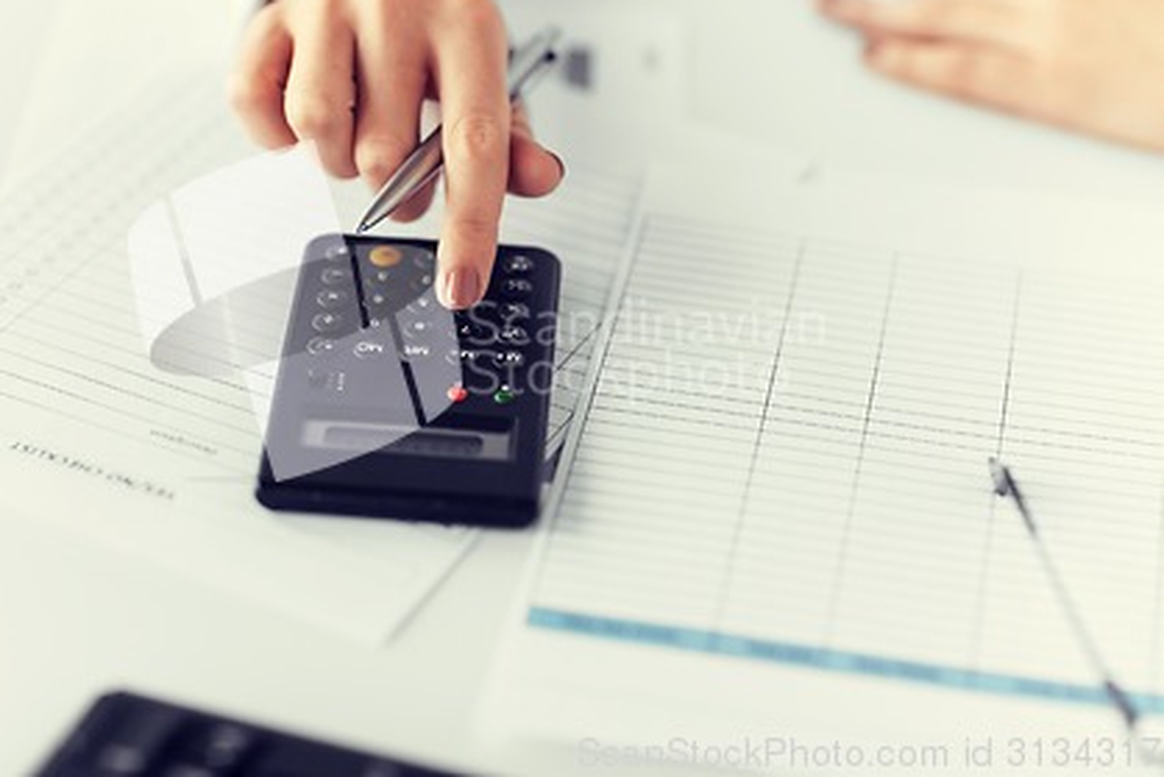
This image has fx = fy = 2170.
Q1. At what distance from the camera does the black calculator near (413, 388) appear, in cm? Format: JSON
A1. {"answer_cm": 62.5}

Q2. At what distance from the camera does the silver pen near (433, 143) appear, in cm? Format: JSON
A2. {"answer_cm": 69.2}

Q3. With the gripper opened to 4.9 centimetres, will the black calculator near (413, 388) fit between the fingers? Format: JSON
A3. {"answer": false}

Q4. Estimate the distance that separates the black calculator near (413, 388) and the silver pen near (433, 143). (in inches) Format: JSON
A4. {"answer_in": 4.0}

